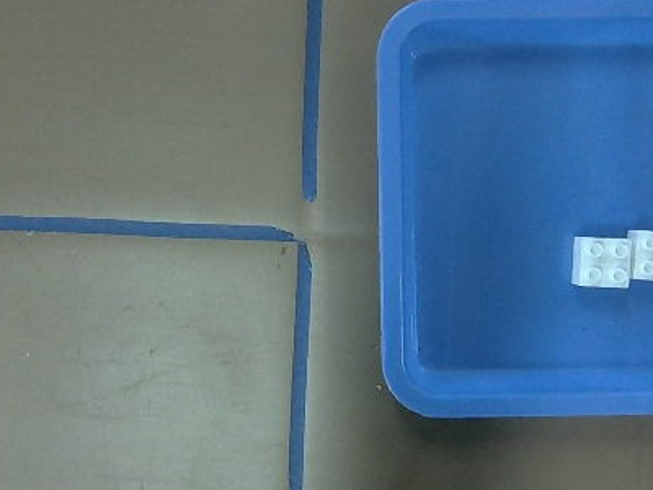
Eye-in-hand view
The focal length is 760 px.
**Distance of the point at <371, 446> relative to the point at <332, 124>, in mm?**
221 mm

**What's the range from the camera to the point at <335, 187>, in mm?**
510 mm

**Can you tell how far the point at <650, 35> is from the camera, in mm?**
487 mm

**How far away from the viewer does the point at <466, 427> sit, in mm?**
512 mm

